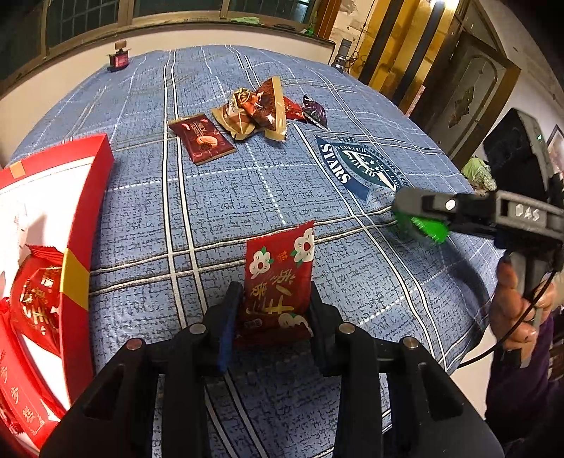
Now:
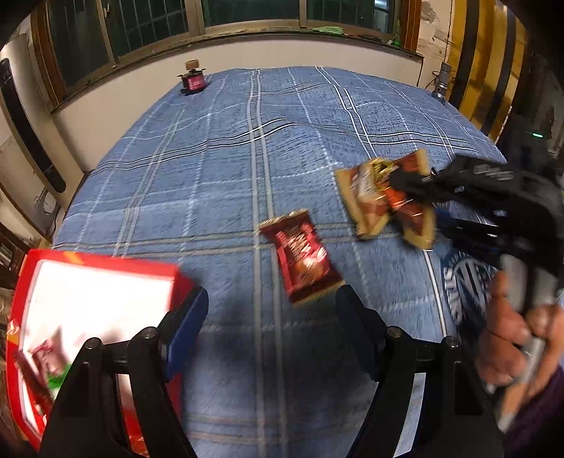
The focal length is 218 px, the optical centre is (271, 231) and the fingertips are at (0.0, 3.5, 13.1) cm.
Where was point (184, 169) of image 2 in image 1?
[110, 111]
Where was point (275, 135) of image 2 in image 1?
[184, 82]
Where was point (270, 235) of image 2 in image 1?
[177, 129]
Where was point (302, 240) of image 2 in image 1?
[201, 126]
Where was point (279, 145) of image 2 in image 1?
[186, 88]
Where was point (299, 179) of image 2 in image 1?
[200, 106]
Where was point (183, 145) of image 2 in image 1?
[109, 99]
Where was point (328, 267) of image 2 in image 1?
[222, 140]
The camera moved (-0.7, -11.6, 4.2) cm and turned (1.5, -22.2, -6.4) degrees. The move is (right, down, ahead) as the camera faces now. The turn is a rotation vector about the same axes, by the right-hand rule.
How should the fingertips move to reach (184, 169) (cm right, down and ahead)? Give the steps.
Match in image 1: (110, 111)
Lens distortion: too large to triangulate
Estimated depth ≈ 25.8 cm
Right of the camera ≈ -11.3 cm
Down from the camera ≈ -8.0 cm
From the fingertips = (right, down, depth) − fingertips = (-11.3, -8.0, 25.8) − (0.0, 3.5, 13.1) = (-11.3, -11.5, 12.7) cm
Between the fingers? no
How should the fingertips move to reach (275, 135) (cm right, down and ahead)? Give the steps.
Match in image 1: (184, 82)
Lens distortion: too large to triangulate
Estimated depth ≈ 25.8 cm
Right of the camera ≈ 0.6 cm
Down from the camera ≈ -12.2 cm
From the fingertips = (right, down, depth) − fingertips = (0.6, -12.2, 25.8) − (0.0, 3.5, 13.1) = (0.6, -15.7, 12.7) cm
Between the fingers? no
